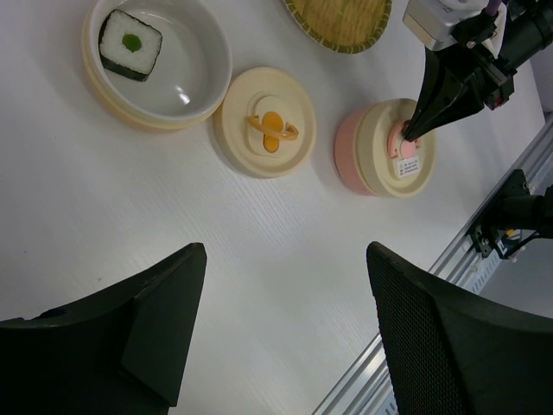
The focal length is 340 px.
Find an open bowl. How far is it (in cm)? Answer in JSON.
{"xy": [200, 81], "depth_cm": 31.7}
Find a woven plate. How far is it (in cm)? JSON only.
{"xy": [337, 18], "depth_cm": 40.4}
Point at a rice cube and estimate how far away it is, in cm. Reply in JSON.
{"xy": [129, 43], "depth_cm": 26.5}
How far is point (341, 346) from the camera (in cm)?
44.5
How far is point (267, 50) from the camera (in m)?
0.369
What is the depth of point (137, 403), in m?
0.087
